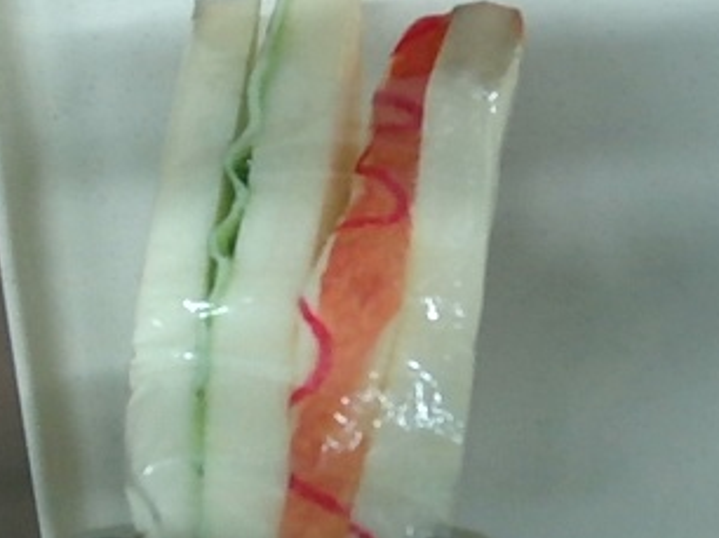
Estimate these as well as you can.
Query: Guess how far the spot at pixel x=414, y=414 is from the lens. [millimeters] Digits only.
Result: 113
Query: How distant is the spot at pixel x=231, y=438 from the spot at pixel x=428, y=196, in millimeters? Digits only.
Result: 41
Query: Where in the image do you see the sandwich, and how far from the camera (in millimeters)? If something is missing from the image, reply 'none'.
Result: x=313, y=323, 118 millimeters
